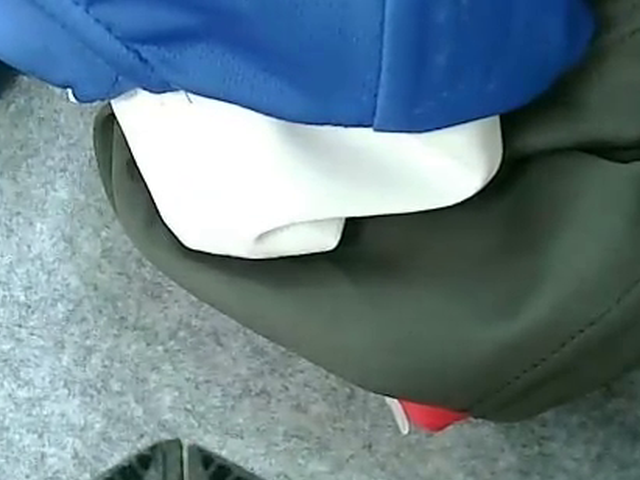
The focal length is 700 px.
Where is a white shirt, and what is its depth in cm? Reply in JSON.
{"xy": [302, 186], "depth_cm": 16.8}
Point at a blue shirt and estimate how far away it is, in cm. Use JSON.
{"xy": [271, 27], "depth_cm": 13.7}
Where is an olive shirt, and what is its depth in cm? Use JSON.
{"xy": [534, 278], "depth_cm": 16.7}
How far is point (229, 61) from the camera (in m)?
0.148
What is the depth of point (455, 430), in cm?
20.8
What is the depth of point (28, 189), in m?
0.266
